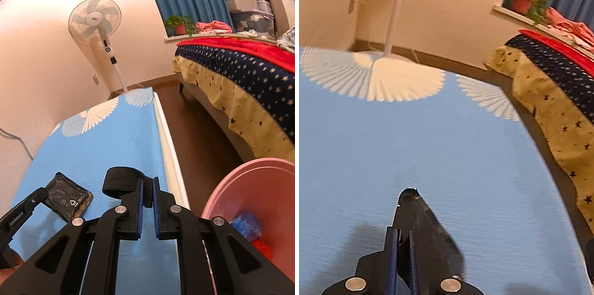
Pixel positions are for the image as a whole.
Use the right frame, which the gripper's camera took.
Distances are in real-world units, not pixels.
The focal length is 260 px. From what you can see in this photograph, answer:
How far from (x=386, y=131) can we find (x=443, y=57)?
1327mm

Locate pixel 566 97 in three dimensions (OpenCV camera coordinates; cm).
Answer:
(33.5, -14.3, 64.1)

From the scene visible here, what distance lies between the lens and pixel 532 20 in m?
1.41

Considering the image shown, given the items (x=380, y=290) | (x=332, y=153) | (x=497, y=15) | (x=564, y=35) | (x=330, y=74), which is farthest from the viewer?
(x=564, y=35)

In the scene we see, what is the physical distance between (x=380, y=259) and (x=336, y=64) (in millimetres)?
399

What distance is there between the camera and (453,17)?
135.9 centimetres

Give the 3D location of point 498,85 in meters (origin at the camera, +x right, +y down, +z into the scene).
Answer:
(0.225, -0.264, 1.049)

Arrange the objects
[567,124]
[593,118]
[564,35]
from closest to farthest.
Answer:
[593,118] → [567,124] → [564,35]

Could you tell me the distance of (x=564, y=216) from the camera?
0.26 metres

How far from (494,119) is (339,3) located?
80.4cm

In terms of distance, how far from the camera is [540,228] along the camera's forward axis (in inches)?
9.68

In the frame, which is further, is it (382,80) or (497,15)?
(497,15)

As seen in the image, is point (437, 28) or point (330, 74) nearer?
point (330, 74)

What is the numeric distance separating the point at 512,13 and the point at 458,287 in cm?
161.8

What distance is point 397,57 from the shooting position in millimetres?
1311

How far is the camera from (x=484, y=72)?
62.17 inches

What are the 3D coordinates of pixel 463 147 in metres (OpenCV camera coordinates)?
(0.021, 0.000, 0.319)

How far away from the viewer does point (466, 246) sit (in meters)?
0.20

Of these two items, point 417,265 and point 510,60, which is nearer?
point 417,265

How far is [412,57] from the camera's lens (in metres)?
1.41

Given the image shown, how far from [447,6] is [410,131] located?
4.185 feet

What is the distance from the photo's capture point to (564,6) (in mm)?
1877

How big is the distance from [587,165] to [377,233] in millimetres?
510
